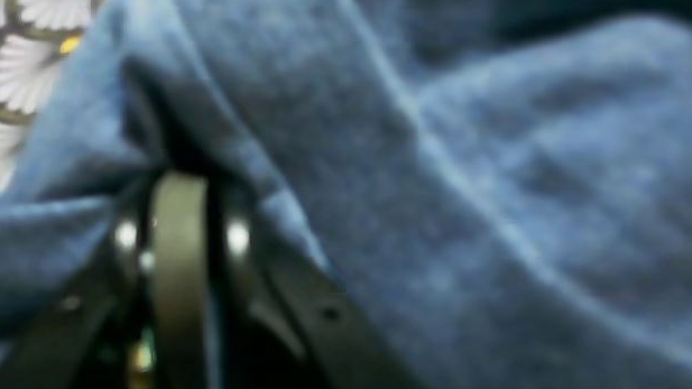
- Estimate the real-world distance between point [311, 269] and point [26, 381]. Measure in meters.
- Approximately 0.044 meters
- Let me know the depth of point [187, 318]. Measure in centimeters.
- Approximately 9.0 centimeters
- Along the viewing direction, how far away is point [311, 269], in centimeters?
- Approximately 9.3 centimeters
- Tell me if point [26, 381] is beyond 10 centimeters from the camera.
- No
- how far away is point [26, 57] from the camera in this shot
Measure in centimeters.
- Approximately 16.3 centimeters
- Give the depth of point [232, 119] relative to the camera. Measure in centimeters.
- Approximately 11.0 centimeters
